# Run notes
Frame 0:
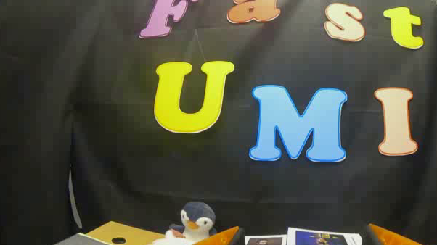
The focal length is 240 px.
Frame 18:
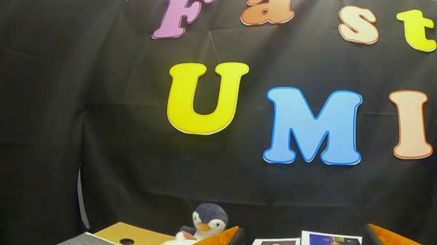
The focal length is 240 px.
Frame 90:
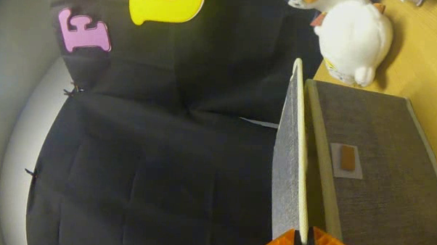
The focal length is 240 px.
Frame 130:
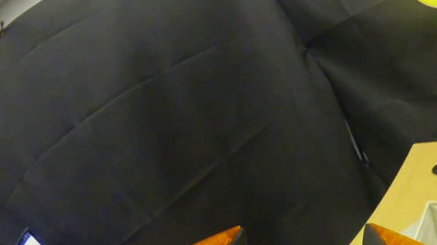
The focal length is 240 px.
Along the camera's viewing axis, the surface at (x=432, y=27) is 17.0 inches out.
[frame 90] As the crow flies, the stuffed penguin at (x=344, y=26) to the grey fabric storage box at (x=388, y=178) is 12.0 inches.
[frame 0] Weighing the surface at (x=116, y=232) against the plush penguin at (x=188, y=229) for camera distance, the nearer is the plush penguin at (x=188, y=229).
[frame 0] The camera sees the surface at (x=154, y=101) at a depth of 40.0 inches.
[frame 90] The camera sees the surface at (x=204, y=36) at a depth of 33.3 inches.
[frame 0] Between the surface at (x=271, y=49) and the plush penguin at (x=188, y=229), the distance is 32.4 inches.
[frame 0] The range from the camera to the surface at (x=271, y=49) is 36.8 inches.
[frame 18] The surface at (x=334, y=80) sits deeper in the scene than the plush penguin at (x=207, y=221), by 8.1 inches.
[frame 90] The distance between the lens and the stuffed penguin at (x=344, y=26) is 13.2 inches.
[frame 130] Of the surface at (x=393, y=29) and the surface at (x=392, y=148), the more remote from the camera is the surface at (x=392, y=148).
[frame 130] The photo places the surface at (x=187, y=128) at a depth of 29.3 inches.
